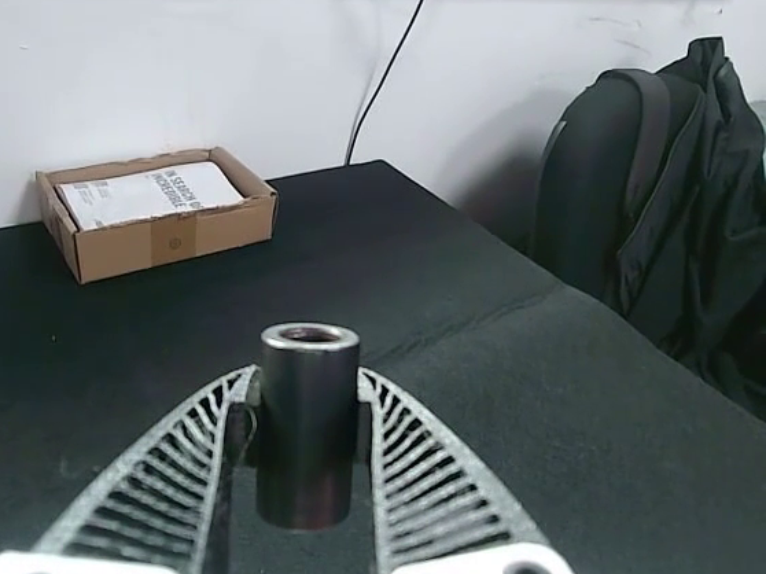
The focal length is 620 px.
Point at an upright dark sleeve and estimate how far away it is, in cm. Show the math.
Position in the image: (309, 420)
Edges: (258, 422), (356, 430)
Size in the image = √((356 - 258)² + (430 - 422)²) = 98 px
Real size ≈ 2.0 cm
Depth = focal length · real size / size in the image = 620 · 2.0 / 98 = 12.7 cm
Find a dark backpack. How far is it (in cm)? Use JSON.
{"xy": [663, 194], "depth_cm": 81.2}
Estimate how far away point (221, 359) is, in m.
0.464
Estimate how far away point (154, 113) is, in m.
0.585
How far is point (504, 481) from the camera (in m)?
0.408
